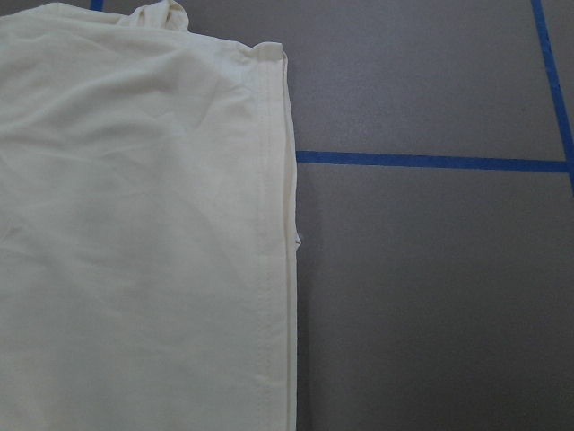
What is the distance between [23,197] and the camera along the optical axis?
0.287m

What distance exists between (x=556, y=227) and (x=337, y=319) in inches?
7.30

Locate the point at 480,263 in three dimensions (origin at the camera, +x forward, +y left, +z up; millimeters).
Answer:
(303, -141, -36)

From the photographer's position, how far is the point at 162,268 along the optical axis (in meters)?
0.280

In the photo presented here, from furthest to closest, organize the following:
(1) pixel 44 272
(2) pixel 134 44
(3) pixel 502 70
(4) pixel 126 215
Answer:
(3) pixel 502 70 > (2) pixel 134 44 > (4) pixel 126 215 > (1) pixel 44 272

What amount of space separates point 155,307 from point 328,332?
4.57 inches

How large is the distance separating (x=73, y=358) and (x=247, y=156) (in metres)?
0.175

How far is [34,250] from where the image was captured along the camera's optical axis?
0.267m

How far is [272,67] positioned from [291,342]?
0.214 meters

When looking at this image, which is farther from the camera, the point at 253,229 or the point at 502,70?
the point at 502,70

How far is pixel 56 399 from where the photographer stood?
9.51 inches

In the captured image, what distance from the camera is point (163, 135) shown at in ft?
1.031

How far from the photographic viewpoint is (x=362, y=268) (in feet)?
0.968

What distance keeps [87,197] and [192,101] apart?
0.348 feet

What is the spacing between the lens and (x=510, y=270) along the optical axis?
30.4cm

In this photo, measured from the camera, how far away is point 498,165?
33.0 centimetres

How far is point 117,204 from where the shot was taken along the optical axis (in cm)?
29.3

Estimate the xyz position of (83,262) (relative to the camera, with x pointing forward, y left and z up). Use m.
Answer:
(0.268, 0.132, -0.031)

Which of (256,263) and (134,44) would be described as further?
(134,44)

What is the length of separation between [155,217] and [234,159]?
71mm

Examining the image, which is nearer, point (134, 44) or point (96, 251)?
point (96, 251)

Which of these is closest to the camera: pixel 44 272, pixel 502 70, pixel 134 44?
pixel 44 272

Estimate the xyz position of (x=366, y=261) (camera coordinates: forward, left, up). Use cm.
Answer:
(29.7, -5.6, -3.4)
